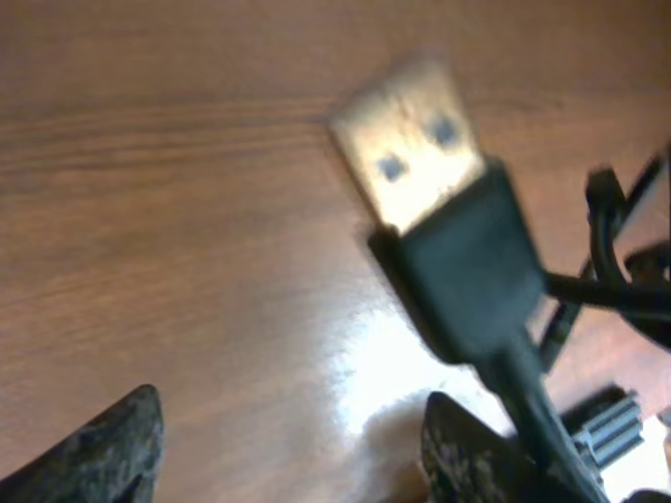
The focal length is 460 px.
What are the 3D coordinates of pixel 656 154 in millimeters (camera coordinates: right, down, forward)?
(389, -118, 578)

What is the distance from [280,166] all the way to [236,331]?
0.126 meters

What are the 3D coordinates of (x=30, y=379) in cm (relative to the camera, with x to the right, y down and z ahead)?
(-18.4, 7.7, 25.9)

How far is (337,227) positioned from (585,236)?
307 mm

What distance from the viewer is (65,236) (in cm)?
26.8

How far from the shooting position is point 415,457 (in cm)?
40.0

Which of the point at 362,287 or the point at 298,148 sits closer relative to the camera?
the point at 298,148

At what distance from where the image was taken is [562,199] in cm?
49.3

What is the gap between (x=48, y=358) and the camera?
264 millimetres

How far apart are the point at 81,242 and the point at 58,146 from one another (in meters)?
0.061

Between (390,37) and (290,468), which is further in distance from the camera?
(390,37)

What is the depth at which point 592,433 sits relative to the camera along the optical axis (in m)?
0.488

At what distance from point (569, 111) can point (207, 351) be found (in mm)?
445

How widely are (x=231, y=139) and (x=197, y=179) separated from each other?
0.039 meters

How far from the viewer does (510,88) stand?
0.457m

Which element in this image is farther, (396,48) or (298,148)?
(396,48)

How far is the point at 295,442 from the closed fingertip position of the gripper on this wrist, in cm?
27.4

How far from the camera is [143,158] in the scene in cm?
29.1

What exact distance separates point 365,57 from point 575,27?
279mm

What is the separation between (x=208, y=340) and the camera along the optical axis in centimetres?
31.2

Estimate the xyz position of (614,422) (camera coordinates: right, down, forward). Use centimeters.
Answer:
(29.9, 18.5, 50.8)

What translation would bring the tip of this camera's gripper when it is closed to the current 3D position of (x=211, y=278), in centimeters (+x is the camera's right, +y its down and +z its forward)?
(-7.9, -1.5, 21.8)

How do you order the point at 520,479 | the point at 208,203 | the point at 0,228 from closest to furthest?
the point at 520,479 → the point at 0,228 → the point at 208,203

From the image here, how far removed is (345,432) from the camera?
366mm

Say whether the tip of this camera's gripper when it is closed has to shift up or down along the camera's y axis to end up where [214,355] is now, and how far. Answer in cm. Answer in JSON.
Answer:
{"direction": "down", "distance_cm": 3.9}

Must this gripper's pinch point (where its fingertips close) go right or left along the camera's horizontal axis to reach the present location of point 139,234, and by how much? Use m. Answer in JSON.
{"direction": "left", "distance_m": 0.121}

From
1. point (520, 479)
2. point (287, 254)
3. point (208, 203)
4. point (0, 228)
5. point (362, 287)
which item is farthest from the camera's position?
point (362, 287)
